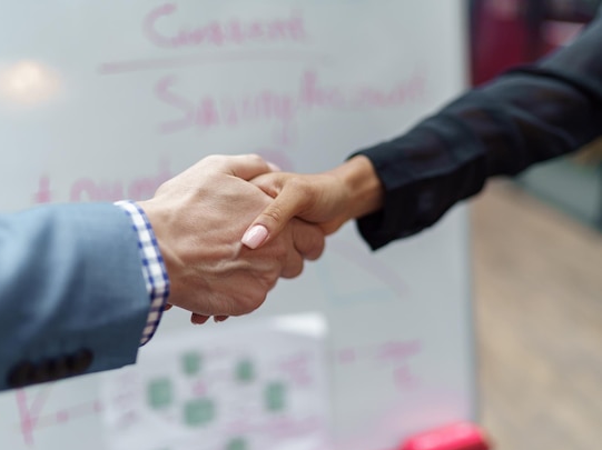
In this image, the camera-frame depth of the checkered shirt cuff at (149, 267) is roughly 77 cm.
